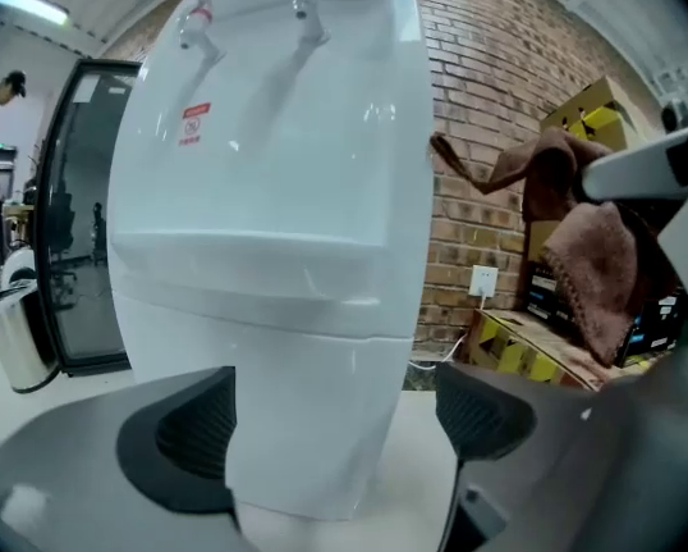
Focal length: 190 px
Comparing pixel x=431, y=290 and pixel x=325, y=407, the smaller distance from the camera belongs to pixel x=325, y=407.
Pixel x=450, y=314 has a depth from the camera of 0.53 m.
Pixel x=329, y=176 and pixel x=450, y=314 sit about 0.55 m from each other.
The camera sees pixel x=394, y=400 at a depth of 0.13 m.
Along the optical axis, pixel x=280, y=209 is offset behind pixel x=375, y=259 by 0.02 m.
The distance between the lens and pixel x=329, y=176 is 0.12 m.
